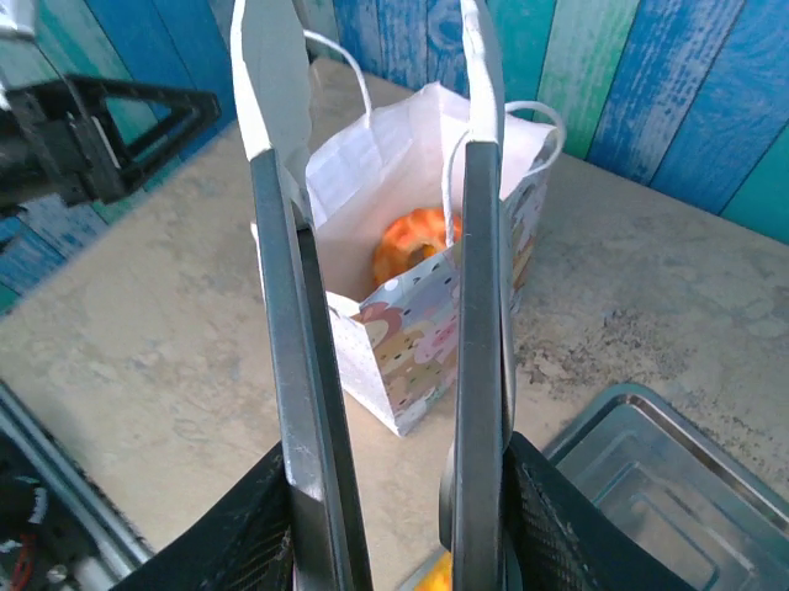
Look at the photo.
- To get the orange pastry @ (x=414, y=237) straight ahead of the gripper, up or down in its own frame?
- down
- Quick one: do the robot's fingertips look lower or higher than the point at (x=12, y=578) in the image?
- higher
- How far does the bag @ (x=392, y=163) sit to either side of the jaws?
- left: 0.8 cm
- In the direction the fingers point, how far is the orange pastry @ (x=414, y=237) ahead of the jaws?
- 36.7 cm
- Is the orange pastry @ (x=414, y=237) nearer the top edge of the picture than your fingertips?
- yes
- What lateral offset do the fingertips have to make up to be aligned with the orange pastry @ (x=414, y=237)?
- right: 1.3 cm
